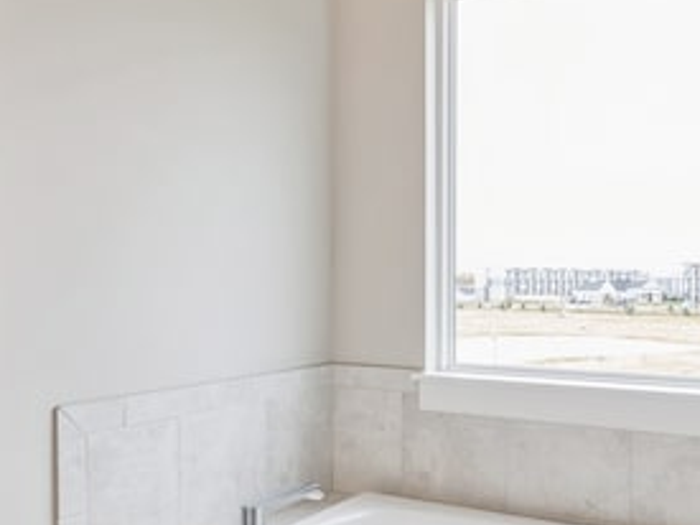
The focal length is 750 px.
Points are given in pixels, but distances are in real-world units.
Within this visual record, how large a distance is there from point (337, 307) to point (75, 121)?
1131 millimetres

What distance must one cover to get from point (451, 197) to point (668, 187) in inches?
27.2

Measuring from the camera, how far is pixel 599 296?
224 centimetres

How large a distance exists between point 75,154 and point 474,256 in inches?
50.3

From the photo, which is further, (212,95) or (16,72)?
(212,95)

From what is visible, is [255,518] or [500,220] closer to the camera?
[255,518]

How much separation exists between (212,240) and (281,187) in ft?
1.20

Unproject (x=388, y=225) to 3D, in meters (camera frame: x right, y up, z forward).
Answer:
(0.13, 0.12, 2.54)

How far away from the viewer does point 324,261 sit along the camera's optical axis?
2608 millimetres

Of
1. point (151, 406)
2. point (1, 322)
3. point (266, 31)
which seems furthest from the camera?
point (266, 31)

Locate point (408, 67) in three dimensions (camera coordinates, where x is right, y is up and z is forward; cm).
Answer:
(20, 63, 253)

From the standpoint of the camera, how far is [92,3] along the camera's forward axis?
1.85m

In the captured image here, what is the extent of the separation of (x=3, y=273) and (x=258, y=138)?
0.94 meters

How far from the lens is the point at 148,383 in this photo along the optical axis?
192cm

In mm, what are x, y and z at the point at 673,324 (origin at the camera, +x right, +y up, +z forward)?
(925, -182, 2105)

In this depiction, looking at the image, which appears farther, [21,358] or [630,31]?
[630,31]

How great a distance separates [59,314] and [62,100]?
1.58ft

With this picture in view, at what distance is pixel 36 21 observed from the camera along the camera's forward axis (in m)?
1.72

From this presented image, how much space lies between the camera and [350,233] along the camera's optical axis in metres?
2.61

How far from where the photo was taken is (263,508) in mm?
1663

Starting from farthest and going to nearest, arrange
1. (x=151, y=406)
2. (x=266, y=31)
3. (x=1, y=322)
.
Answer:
(x=266, y=31)
(x=151, y=406)
(x=1, y=322)

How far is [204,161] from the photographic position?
2.14 meters

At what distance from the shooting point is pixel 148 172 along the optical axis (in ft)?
6.45
